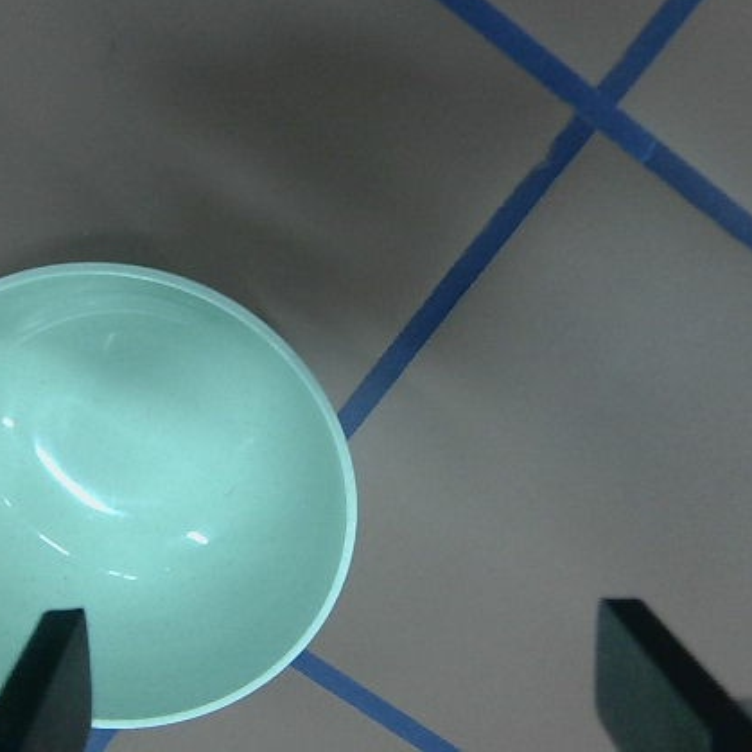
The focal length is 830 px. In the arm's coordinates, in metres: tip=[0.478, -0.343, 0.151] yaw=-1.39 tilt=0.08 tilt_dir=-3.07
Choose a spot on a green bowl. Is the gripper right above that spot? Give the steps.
Green bowl: pixel (94, 437)
Where the gripper would land: (316, 441)
Offset right in the picture ≈ -0.077 m
Offset up in the picture ≈ -0.006 m
Picture right, in the arm's axes = (cos(yaw), sin(yaw)) = (cos(-1.39), sin(-1.39)) = (0.180, -0.984)
Picture up, in the arm's axes = (-sin(yaw), cos(yaw)) = (0.984, 0.180)
Move = offset right × picture right + offset up × picture up = -0.077 × (0.180, -0.984) + (-0.006) × (0.984, 0.180) = (-0.020, 0.075) m
Goal = tip + move = (0.478, -0.343) + (-0.020, 0.075) = (0.458, -0.268) m
Length of the move = √((-0.020)² + 0.075²) = 0.078 m
Lined up (within 0.02 m)? 0.078 ≥ 0.02, so no
